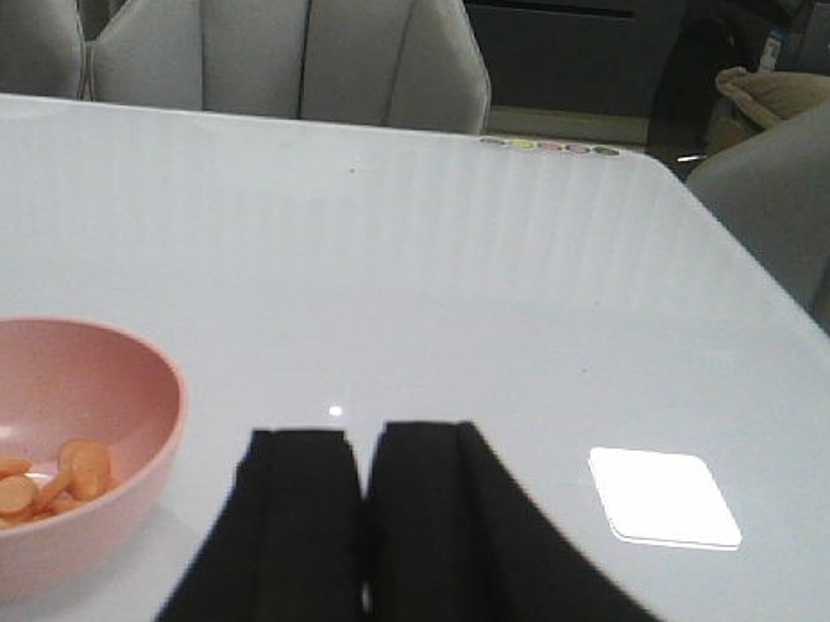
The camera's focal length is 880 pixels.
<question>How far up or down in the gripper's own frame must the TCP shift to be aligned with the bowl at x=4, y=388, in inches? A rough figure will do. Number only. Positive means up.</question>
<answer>-4</answer>
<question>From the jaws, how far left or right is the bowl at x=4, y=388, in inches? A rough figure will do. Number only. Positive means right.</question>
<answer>-6</answer>
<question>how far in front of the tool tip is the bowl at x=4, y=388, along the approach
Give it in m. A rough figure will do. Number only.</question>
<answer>0.23</answer>
